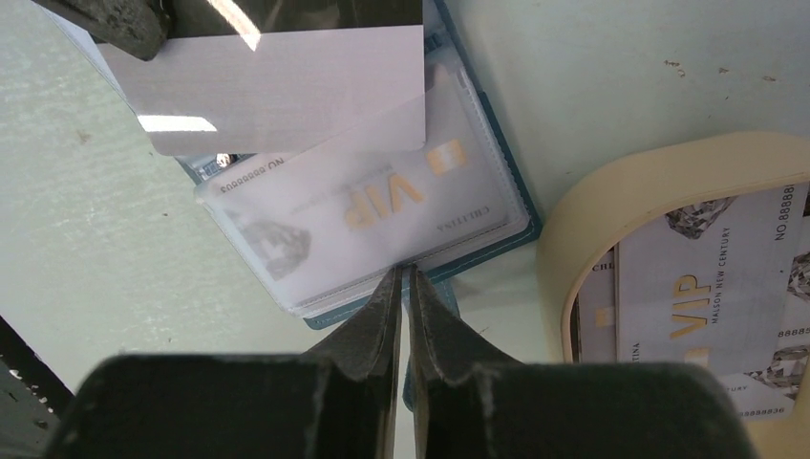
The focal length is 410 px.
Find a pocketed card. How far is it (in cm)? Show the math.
Position in the image: (358, 209)
Edge pixels: (246, 259), (493, 142)
Size in pixels = sqrt((493 - 246)^2 + (259 - 142)^2) = 273 px
Real size ≈ 9.4 cm
Depth = focal length * real size / size in pixels = 410 * 9.4 / 273 = 14.1 cm
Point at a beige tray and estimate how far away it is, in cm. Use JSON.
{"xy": [733, 164], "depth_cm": 10.8}
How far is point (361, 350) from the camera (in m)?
0.077
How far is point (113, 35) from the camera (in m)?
0.100
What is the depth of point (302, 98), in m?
0.117
